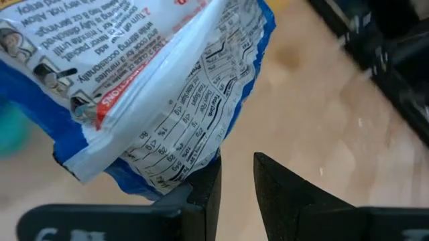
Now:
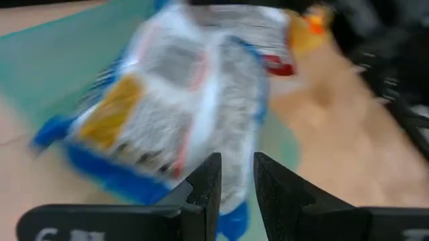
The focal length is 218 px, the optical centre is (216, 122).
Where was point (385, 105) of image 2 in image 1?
[372, 79]
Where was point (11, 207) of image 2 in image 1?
out of view
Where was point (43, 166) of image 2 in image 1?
out of view
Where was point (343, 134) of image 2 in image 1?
[308, 97]
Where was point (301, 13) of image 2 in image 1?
moved
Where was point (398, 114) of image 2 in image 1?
[386, 87]
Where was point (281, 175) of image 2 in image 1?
on the gripper
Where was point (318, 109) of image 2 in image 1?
[279, 70]
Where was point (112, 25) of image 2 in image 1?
out of view
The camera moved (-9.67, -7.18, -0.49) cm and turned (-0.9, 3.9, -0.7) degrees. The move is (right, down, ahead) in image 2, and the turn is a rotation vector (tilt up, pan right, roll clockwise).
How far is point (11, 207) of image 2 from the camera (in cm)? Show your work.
Match in image 1: out of view, so can't triangulate
Depth by eye: about 12.7 cm
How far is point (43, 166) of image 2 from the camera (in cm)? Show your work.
Match in image 1: out of view, so can't triangulate
Depth by eye: about 14.3 cm
